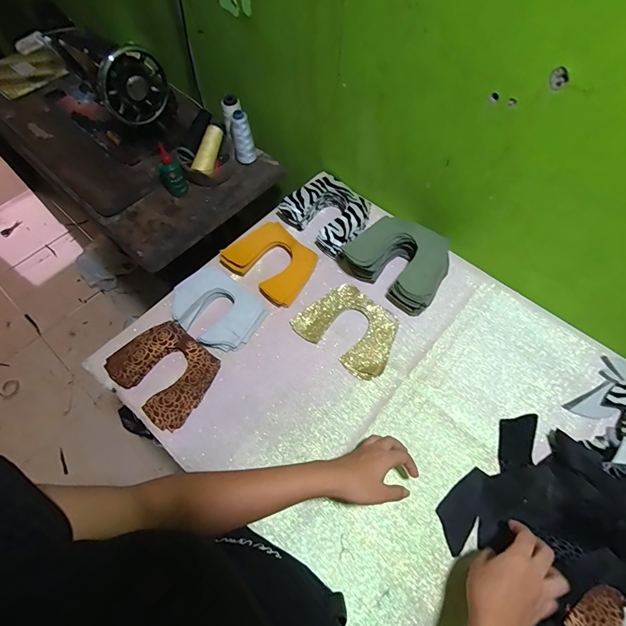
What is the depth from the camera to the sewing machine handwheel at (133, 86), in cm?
72.2
